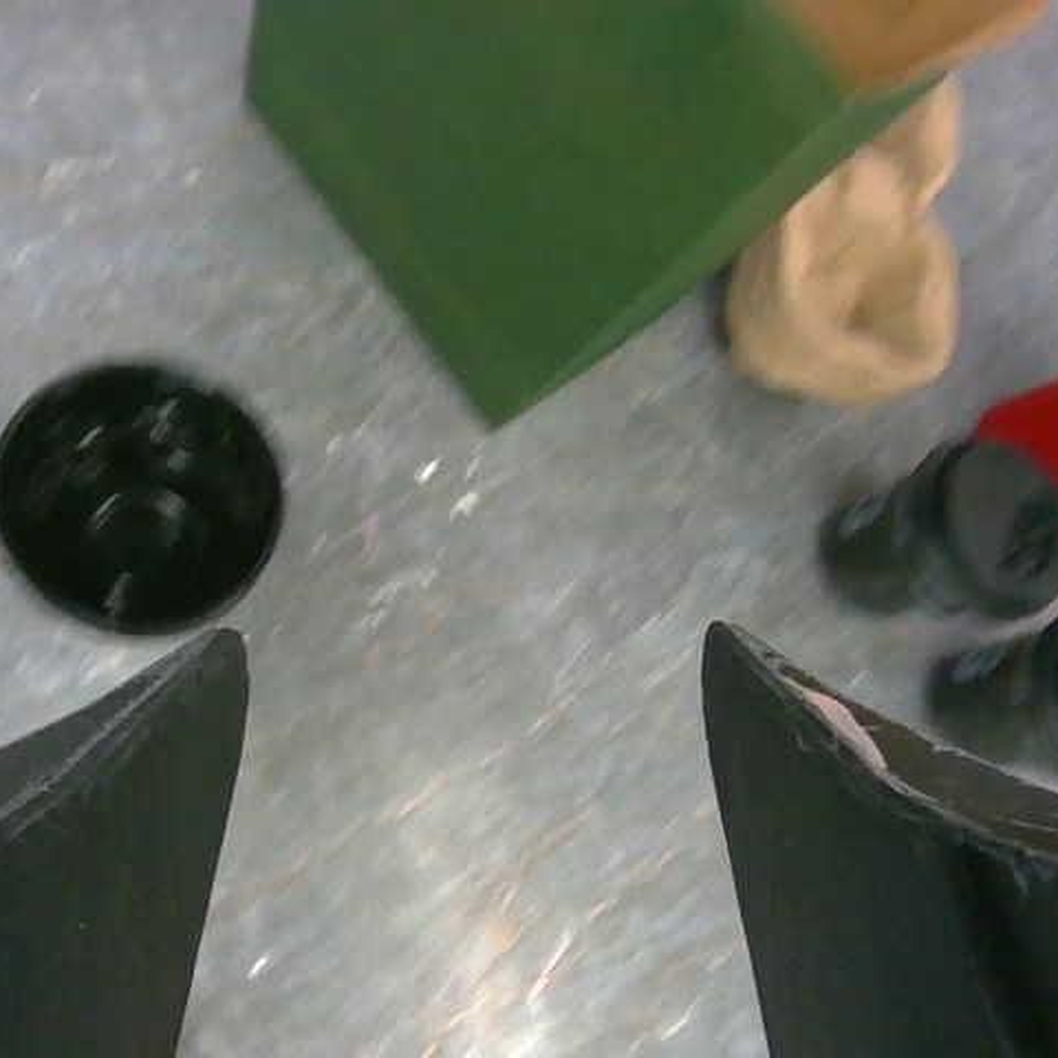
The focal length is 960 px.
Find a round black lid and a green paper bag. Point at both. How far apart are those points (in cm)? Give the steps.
Round black lid: at (1001, 505), depth ≈ 43.7 cm
Green paper bag: at (547, 148), depth ≈ 31.6 cm
Difference in the image plane ≈ 24.7 cm
Depth difference = 43.7 - 31.6 = 12.1 cm
Total distance = sqrt(difference in the image plane^2 + depth difference^2) = sqrt(24.7^2 + 12.1^2) = 27.5 cm
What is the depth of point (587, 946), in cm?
43.2
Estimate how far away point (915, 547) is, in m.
0.439
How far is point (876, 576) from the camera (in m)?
0.479
